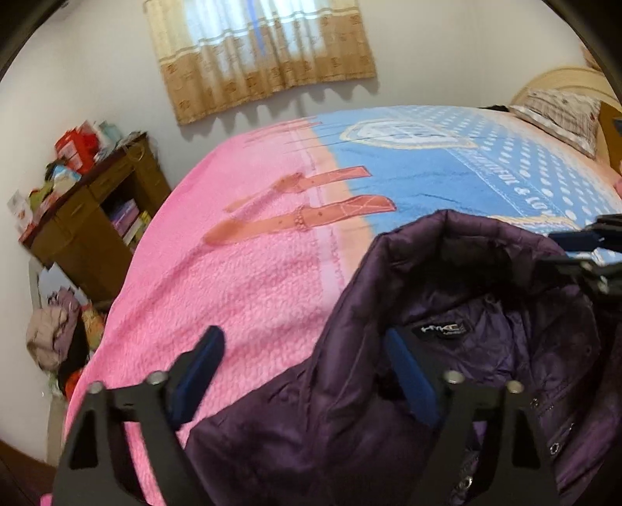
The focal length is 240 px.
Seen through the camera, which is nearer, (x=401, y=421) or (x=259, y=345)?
(x=401, y=421)

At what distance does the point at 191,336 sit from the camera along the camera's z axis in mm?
222

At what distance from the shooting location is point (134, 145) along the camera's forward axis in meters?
1.218

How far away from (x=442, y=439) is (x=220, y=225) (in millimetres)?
361

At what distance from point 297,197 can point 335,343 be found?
0.982 ft

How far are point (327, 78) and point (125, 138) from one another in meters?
1.492

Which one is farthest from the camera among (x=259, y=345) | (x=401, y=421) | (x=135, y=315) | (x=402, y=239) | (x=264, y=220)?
(x=264, y=220)

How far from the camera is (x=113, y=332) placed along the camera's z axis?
0.241 metres

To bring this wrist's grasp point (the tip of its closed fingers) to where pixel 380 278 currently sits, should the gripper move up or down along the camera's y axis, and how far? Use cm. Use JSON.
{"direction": "up", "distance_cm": 2.7}

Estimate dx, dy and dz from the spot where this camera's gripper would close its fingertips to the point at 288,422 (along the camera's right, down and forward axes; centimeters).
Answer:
(-1.0, 6.8, 0.2)

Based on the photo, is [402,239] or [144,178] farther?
[144,178]

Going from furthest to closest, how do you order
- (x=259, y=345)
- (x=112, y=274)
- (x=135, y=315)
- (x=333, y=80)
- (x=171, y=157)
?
(x=171, y=157)
(x=333, y=80)
(x=112, y=274)
(x=135, y=315)
(x=259, y=345)

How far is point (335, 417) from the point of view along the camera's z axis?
10.3cm

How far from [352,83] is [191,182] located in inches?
56.15

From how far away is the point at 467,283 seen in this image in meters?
0.172

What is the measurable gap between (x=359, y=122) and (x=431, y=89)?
1.321 metres

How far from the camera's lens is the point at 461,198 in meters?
0.296

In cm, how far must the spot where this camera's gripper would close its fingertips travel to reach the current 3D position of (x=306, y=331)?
8.7

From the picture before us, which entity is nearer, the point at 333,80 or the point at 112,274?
the point at 112,274

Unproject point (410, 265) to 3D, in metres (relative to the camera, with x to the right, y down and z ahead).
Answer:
(0.077, 0.000, 0.160)

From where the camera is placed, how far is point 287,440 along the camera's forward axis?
4.84 inches

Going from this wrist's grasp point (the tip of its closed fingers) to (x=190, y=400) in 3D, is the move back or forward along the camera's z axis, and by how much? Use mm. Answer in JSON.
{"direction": "back", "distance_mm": 65}

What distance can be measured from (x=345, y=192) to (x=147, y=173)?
5.521 ft

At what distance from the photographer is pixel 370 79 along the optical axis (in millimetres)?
1260

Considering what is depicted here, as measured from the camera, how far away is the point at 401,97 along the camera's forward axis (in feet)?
4.396

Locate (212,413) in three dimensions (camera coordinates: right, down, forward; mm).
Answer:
(-78, 128, 167)

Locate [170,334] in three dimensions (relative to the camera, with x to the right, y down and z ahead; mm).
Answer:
(-147, 76, 228)
